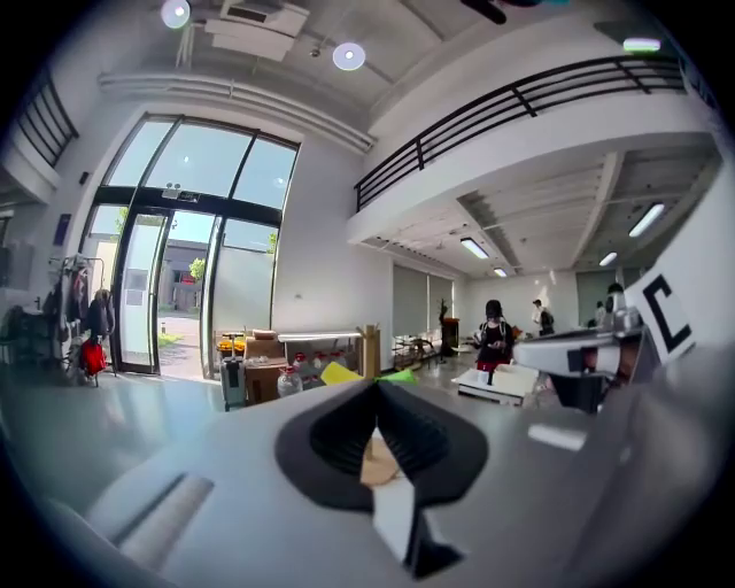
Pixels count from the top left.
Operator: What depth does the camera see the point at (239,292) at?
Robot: 2.21 m
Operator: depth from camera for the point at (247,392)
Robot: 1.43 m
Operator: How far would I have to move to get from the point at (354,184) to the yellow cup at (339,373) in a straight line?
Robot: 3.84 m
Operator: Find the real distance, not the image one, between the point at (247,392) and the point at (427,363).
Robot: 3.80 m
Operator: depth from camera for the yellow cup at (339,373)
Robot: 0.34 m
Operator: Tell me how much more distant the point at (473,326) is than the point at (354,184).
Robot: 1.98 m
